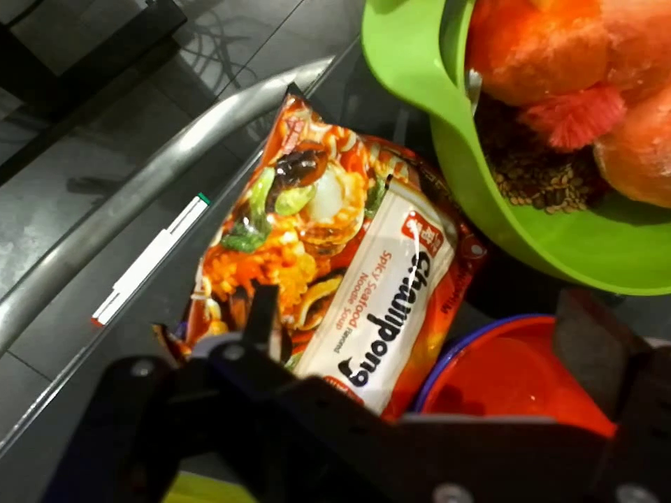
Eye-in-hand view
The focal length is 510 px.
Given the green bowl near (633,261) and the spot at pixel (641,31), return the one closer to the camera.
The spot at pixel (641,31).
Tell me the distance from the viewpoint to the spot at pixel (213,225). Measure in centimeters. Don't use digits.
Twenty-six centimetres.
